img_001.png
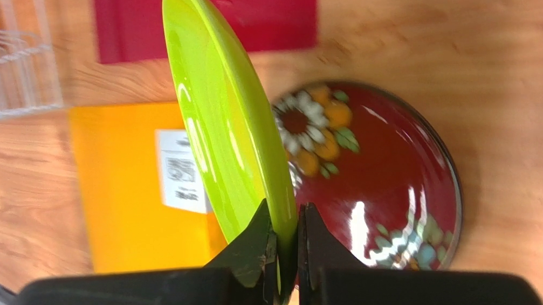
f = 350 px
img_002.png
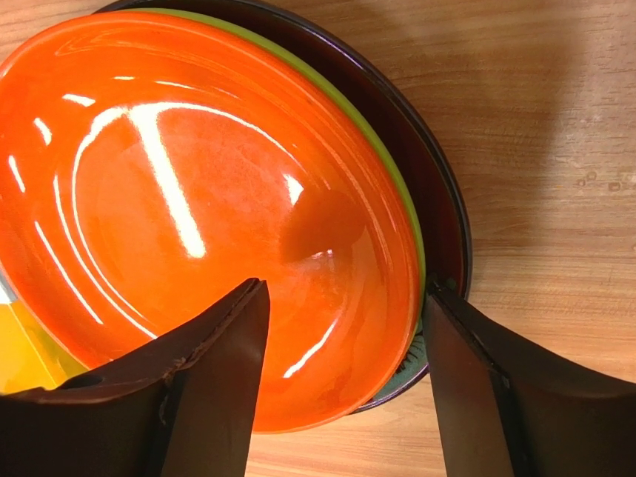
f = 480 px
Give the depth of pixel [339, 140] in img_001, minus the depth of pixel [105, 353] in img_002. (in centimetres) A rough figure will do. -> 4 centimeters
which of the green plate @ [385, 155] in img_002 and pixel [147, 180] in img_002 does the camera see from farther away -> pixel [147, 180] in img_002
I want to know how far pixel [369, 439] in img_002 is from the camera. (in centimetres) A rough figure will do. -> 22 centimeters
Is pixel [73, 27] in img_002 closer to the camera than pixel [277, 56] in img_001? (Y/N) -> Y
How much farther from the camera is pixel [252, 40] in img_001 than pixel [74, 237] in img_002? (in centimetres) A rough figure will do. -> 9 centimeters
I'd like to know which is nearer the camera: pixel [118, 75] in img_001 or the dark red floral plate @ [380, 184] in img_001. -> the dark red floral plate @ [380, 184] in img_001
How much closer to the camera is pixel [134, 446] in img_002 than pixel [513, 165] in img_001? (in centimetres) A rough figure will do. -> 12 centimeters
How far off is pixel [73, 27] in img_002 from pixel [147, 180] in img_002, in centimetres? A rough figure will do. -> 5 centimeters
